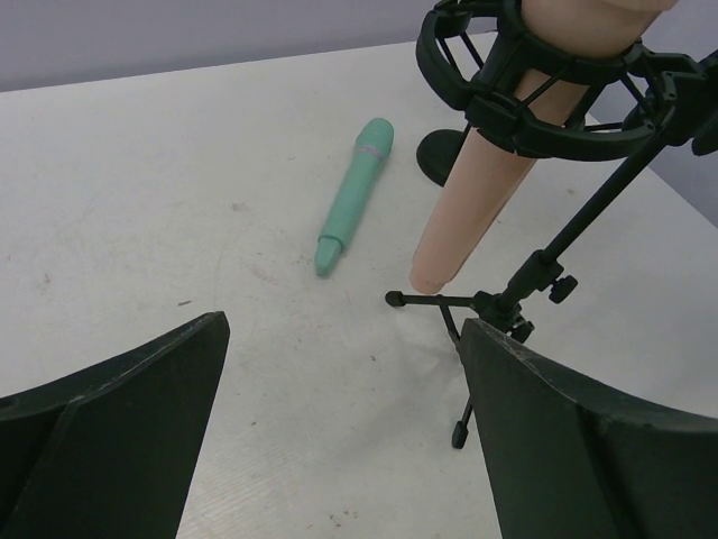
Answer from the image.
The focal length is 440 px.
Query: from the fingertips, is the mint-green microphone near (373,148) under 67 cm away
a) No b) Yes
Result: b) Yes
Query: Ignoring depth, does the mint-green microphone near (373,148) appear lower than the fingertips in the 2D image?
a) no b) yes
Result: a) no
